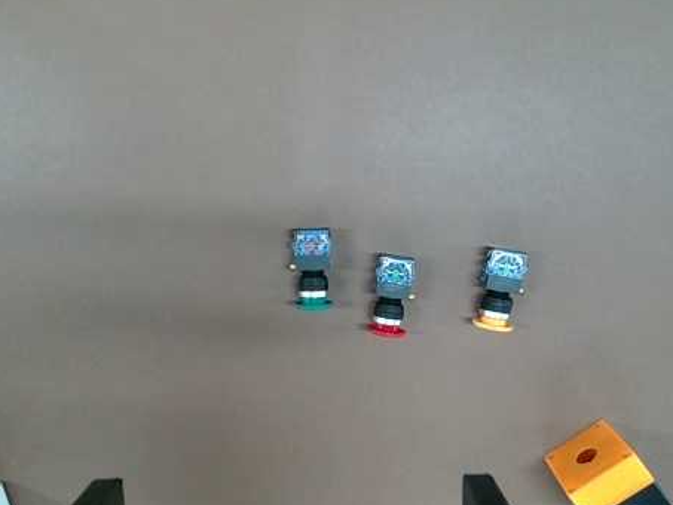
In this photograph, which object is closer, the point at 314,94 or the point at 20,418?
the point at 314,94

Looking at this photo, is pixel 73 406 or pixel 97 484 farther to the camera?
pixel 73 406

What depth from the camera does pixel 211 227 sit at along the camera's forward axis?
569mm

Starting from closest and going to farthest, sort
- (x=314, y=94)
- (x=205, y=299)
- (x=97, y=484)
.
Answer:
(x=97, y=484)
(x=314, y=94)
(x=205, y=299)

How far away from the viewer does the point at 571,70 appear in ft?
1.739

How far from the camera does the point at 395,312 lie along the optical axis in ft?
1.791

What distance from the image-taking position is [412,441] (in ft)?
1.941

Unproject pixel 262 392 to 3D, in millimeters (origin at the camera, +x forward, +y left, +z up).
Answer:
(591, 77, -146)

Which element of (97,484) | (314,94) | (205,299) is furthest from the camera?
(205,299)

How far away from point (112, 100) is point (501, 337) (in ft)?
1.461

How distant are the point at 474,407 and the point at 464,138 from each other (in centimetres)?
26.9

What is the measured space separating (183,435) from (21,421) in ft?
0.587

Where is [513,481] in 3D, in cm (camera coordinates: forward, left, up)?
(59.2, -18.6, -24.1)

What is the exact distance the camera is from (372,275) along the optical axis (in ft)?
1.862

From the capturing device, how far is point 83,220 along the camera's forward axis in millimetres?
575

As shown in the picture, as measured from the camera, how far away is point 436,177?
0.551 metres

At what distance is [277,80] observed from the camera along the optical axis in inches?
21.47

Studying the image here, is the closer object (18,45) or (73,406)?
(18,45)

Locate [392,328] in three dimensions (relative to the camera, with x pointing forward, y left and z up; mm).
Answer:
(551, -54, -74)

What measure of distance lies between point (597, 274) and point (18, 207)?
22.75 inches

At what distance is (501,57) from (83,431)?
22.35 inches

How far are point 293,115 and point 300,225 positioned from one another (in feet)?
0.342

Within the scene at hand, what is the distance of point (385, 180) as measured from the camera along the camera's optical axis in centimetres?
55.3
